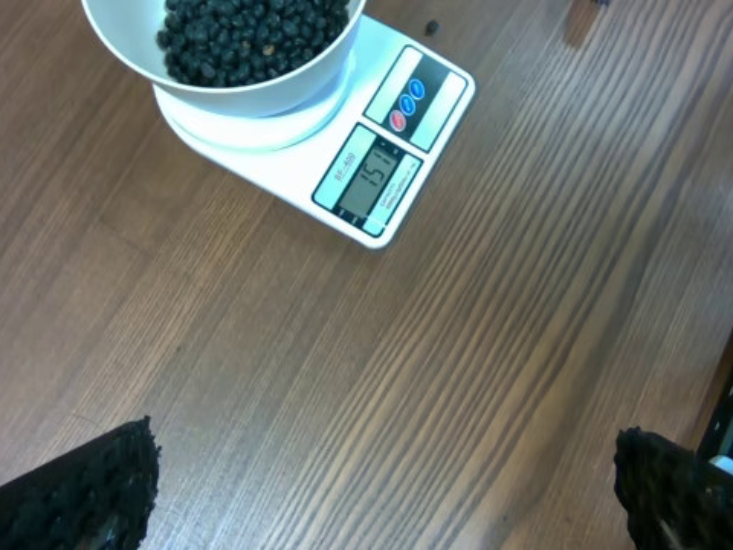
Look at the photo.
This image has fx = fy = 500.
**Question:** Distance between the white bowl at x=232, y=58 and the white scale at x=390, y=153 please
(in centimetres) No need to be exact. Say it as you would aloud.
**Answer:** Twelve centimetres

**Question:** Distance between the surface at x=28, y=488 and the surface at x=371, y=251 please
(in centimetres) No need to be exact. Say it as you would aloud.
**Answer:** Thirty centimetres

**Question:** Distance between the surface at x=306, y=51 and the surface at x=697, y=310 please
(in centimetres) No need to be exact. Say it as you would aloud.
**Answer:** Thirty-three centimetres

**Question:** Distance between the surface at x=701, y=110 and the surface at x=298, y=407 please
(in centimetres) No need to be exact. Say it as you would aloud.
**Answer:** Thirty-nine centimetres

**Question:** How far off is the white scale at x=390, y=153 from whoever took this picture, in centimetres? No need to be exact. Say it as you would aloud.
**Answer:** Thirty-five centimetres

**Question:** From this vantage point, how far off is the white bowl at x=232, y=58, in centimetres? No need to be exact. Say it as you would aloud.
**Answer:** Thirty-two centimetres

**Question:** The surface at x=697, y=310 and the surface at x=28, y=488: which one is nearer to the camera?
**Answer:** The surface at x=28, y=488

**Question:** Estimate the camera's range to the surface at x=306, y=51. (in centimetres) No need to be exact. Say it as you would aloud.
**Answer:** Thirty-two centimetres

